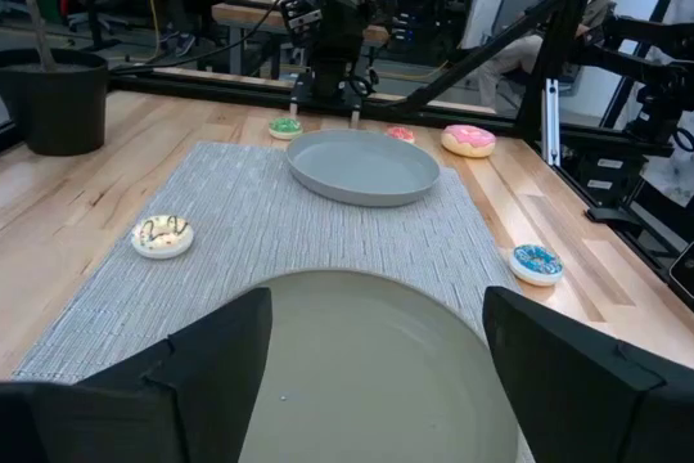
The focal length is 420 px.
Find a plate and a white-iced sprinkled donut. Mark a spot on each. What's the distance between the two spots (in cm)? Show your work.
Plate: pixel (361, 167), depth ≈ 55.3 cm
White-iced sprinkled donut: pixel (162, 232), depth ≈ 35.4 cm
Difference across the image ≈ 19.9 cm
Depth difference = 55.3 − 35.4 = 19.9 cm
Distance = √(difference across the image² + depth difference²) = √(19.9² + 19.9²) = 28.1 cm
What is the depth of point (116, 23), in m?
4.477
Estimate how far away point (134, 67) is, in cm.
76.4
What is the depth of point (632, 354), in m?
0.069
